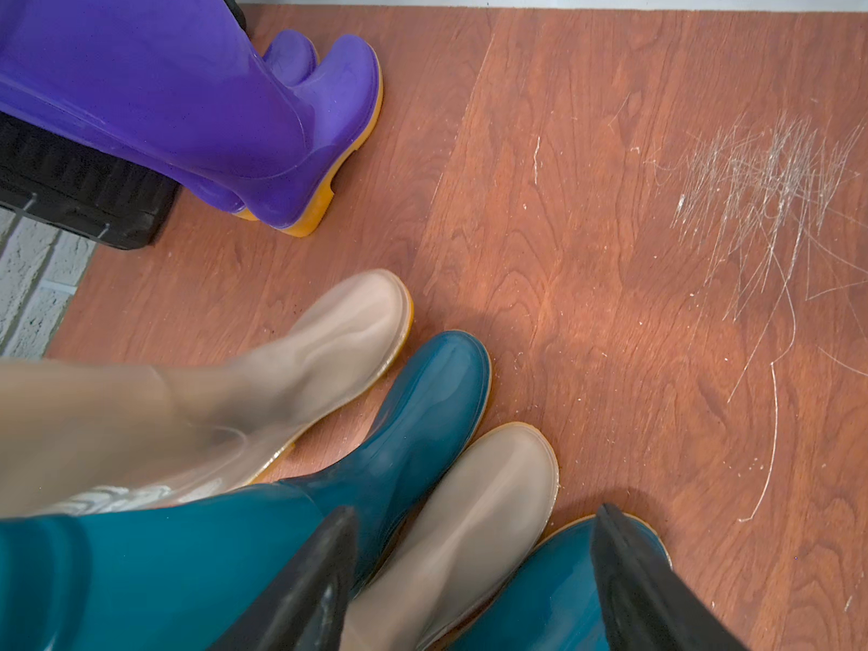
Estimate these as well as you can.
Prompt: To decrease the distance from the outer teal boot @ [546, 613], which vertical direction in the image should the gripper take?
Options: down | up
Response: down

Prompt: Quick check: is the gripper on the right side of the outer teal boot @ [546, 613]?
Options: No | Yes
Response: No

Prompt: Does the beige boot @ [477, 527] fall inside a 35 cm radius around the gripper's fingertips?
Options: No | Yes
Response: Yes

